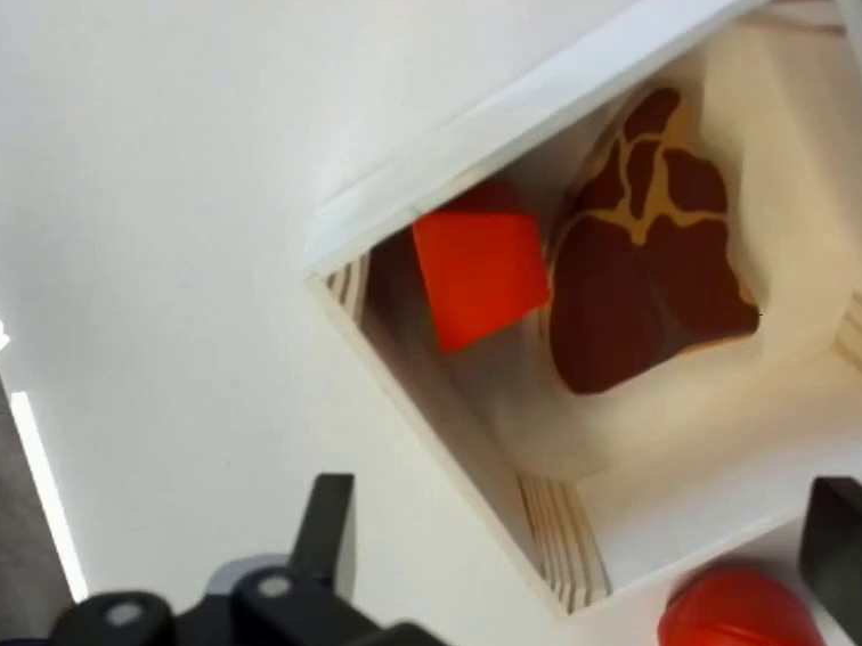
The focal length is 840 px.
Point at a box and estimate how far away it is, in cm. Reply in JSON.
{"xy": [623, 482], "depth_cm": 28.0}
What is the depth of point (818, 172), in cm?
23.9
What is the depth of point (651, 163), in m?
0.231
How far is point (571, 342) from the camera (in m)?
0.255
